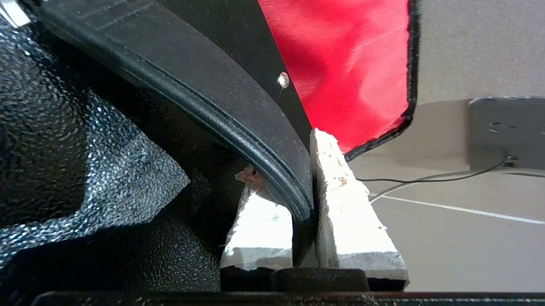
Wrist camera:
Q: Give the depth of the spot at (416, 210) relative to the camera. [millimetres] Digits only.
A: 600
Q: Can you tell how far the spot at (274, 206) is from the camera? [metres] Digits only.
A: 0.086
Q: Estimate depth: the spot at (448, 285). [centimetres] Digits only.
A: 54.8
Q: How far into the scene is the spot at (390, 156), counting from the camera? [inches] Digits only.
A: 17.5
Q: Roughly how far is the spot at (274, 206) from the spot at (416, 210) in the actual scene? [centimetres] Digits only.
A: 61.2
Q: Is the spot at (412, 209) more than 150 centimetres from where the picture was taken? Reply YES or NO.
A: NO
